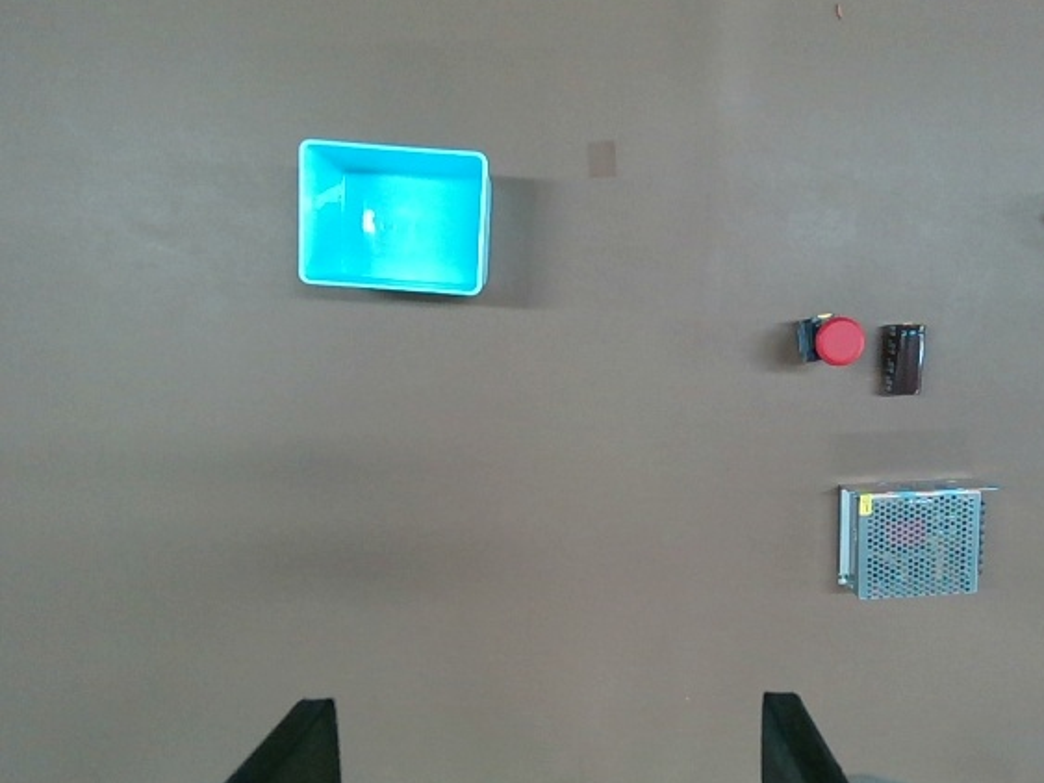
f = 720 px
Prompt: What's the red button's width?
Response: Around 1.5 in, I'd say.

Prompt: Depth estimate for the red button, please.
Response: Maybe 22.2 in.

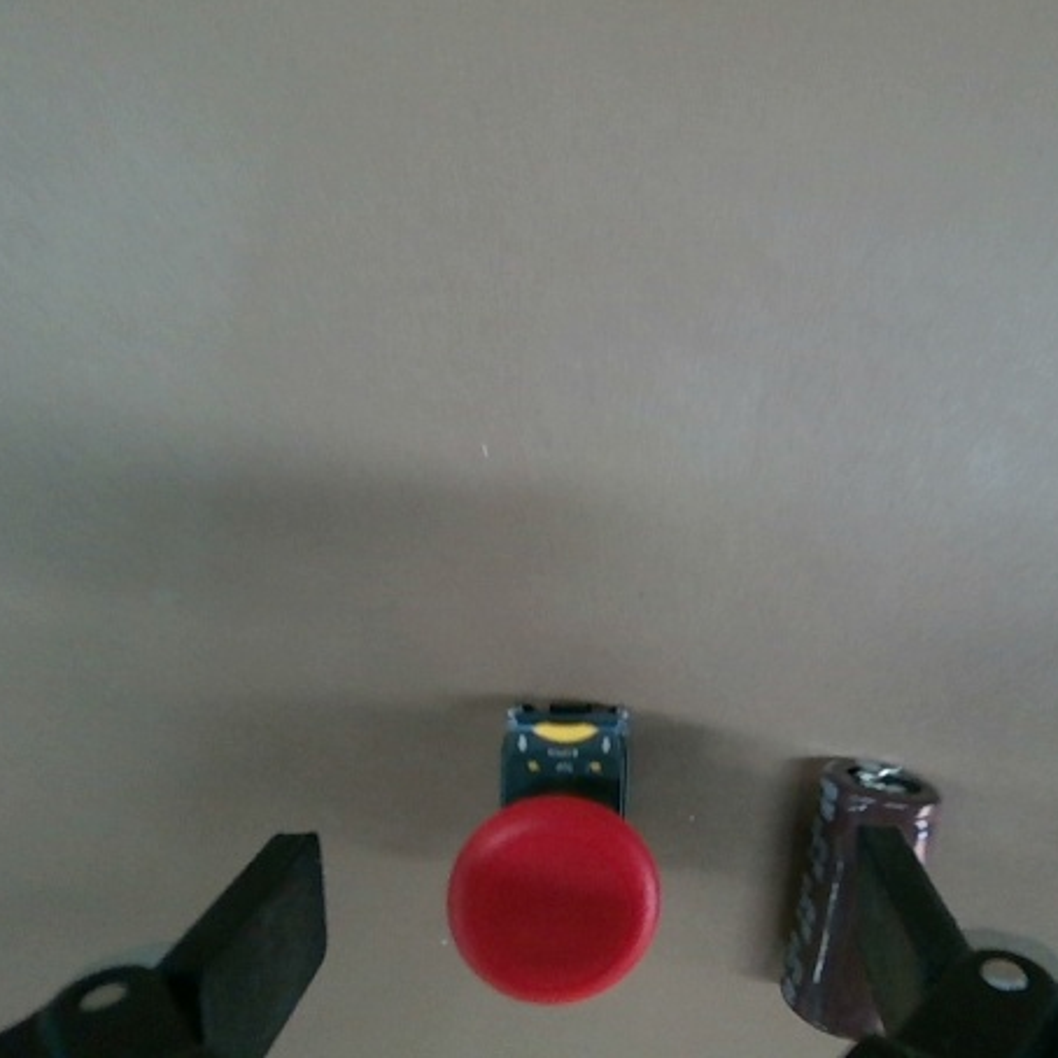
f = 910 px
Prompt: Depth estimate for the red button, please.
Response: Maybe 6.3 in.

